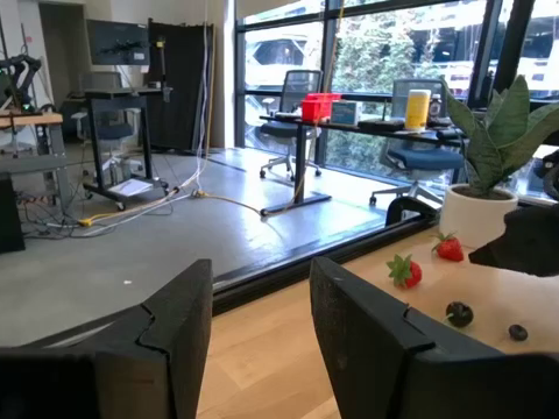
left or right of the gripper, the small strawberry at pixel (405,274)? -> Right.
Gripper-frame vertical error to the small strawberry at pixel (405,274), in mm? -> 168 millimetres down.
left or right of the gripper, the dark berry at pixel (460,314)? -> Right.
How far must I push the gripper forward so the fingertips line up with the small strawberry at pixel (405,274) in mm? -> About 303 millimetres.
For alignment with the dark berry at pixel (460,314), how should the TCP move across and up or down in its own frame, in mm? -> 227 millimetres right / 175 millimetres down.
